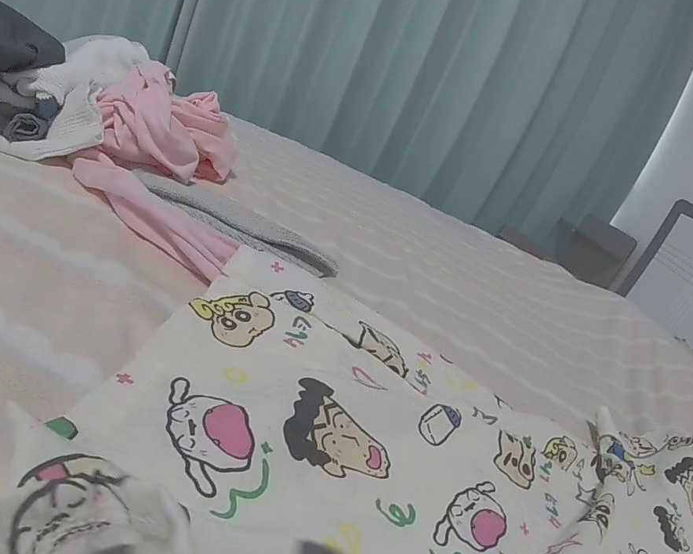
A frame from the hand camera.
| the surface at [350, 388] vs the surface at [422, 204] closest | surface at [350, 388] |
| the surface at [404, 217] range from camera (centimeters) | 84.1 |
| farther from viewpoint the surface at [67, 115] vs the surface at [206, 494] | surface at [67, 115] |
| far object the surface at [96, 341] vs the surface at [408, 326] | surface at [408, 326] |
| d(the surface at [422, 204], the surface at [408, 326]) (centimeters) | 85.0 |
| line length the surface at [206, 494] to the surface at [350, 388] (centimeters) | 10.1 |
